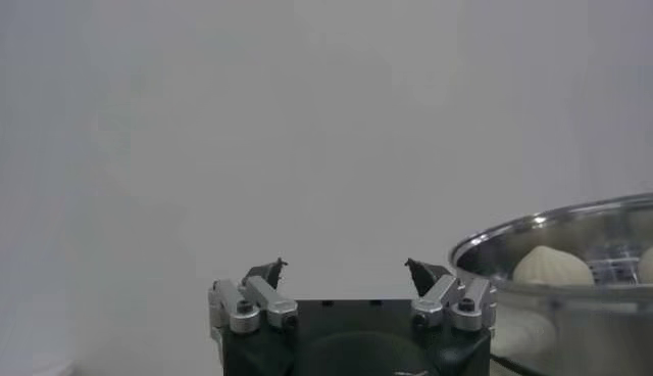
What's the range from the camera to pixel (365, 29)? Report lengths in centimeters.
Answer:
That's 62.2 centimeters.
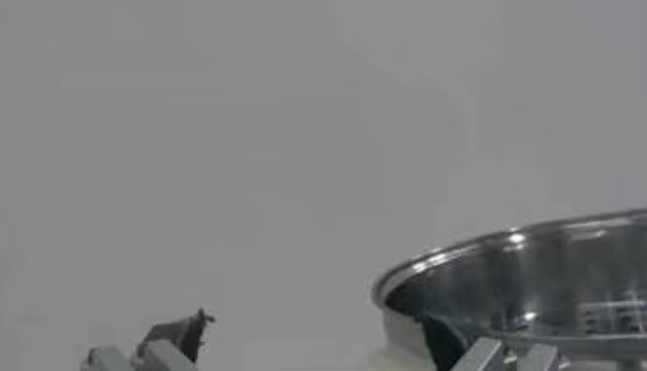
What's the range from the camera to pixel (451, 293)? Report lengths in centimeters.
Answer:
That's 42.6 centimeters.
